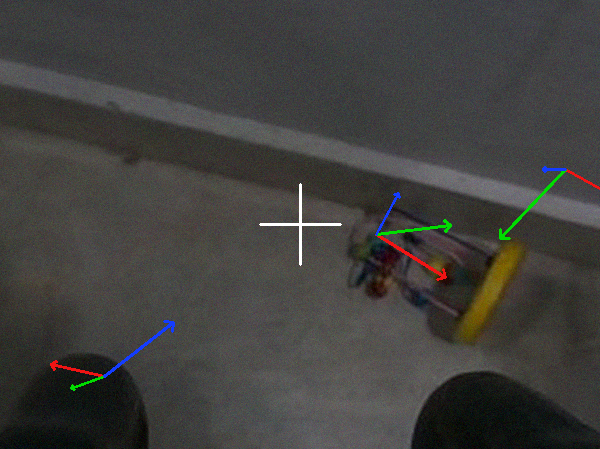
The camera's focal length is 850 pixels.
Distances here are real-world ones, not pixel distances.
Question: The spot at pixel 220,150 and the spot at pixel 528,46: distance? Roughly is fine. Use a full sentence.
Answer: The real-world distance between the spot at pixel 220,150 and the spot at pixel 528,46 is approximately 27cm.

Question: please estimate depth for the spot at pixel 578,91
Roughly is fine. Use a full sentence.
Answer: Along the camera's viewing axis, the spot at pixel 578,91 is 49cm out.

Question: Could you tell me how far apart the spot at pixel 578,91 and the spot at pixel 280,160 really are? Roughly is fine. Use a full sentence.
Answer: In the real scene, the spot at pixel 578,91 and the spot at pixel 280,160 are separated by 23cm, point to point.

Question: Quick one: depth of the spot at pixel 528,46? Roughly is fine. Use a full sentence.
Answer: Seen from the camera, the spot at pixel 528,46 lies at a depth of 45cm.

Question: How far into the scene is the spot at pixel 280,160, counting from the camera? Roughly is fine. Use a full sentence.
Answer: In this image, the depth of the spot at pixel 280,160 is roughly 64cm.

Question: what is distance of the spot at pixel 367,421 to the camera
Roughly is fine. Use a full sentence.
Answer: The distance between the lens and the spot at pixel 367,421 is 67cm.

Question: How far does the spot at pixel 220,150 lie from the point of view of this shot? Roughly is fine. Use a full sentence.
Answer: The spot at pixel 220,150 lies at roughly 65cm from the camera.

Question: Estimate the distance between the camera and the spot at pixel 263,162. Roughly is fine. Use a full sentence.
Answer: In camera coordinates, the spot at pixel 263,162 has a depth of 65cm.

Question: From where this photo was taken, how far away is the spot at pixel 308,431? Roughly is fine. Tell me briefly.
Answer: The depth at the spot at pixel 308,431 is 66cm.

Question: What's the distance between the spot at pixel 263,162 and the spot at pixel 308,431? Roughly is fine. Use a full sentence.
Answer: The actual distance between the spot at pixel 263,162 and the spot at pixel 308,431 is close to 22cm.

